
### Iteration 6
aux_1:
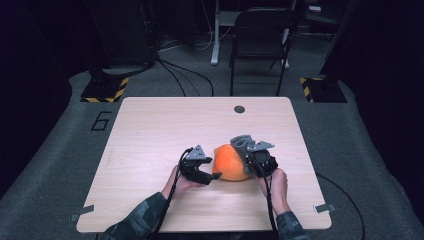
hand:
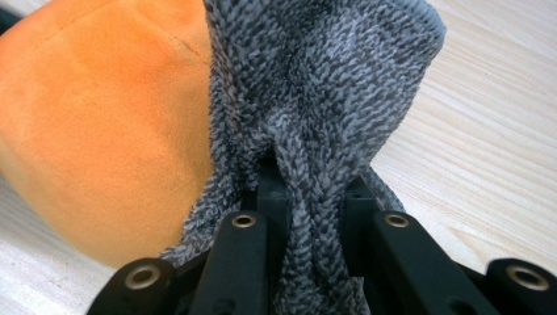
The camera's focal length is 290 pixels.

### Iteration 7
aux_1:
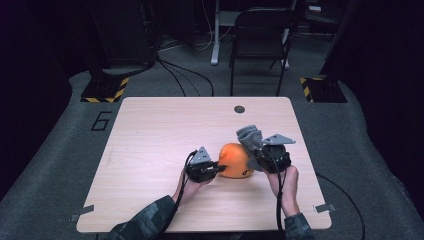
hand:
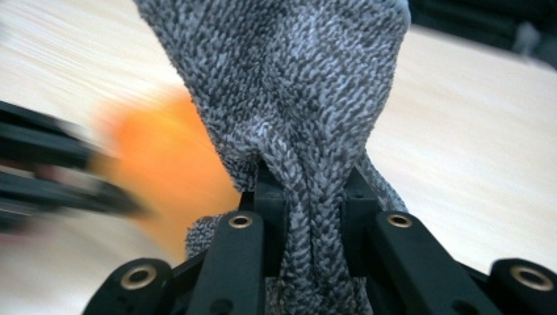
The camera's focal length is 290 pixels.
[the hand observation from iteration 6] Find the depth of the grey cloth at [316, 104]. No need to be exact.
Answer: Around 8 centimetres.
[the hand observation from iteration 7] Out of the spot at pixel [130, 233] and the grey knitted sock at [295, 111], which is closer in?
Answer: The grey knitted sock at [295, 111].
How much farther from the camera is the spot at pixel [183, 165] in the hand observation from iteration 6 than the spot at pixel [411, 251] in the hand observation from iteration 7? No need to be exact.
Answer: 4 centimetres.
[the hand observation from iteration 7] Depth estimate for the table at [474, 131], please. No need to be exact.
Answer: Around 32 centimetres.
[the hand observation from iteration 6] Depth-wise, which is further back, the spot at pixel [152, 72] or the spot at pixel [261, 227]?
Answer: The spot at pixel [152, 72].
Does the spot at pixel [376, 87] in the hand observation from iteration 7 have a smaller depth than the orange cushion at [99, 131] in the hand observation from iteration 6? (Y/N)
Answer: Y.
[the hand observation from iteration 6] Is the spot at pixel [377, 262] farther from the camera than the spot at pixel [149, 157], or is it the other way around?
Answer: The spot at pixel [149, 157].
